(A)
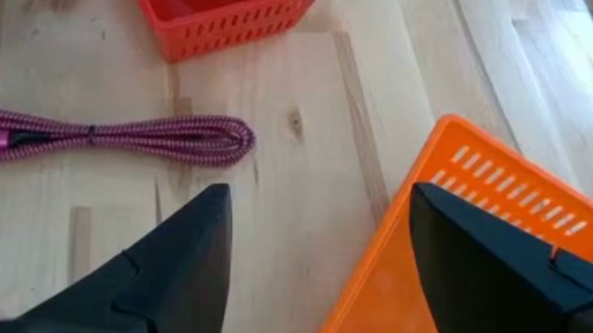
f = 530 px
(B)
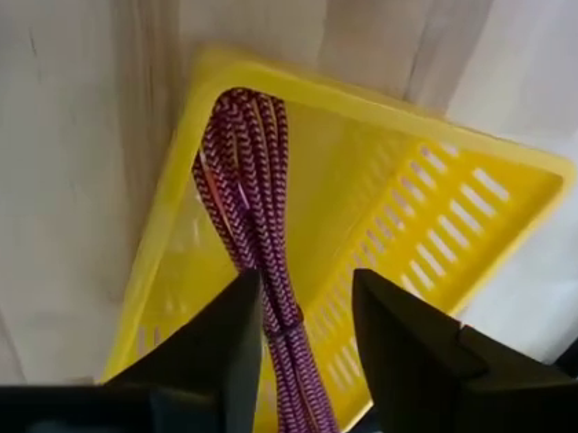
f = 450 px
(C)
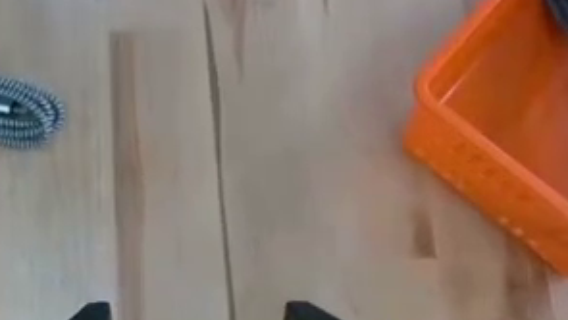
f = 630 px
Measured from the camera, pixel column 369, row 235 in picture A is 30 centimeters away.
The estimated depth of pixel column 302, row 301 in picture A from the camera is 28 centimeters.
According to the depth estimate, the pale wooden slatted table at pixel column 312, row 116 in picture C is 29 centimeters from the camera.
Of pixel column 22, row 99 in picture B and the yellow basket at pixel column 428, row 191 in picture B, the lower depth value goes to pixel column 22, row 99 in picture B.
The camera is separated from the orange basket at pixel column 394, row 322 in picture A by 29 centimeters.
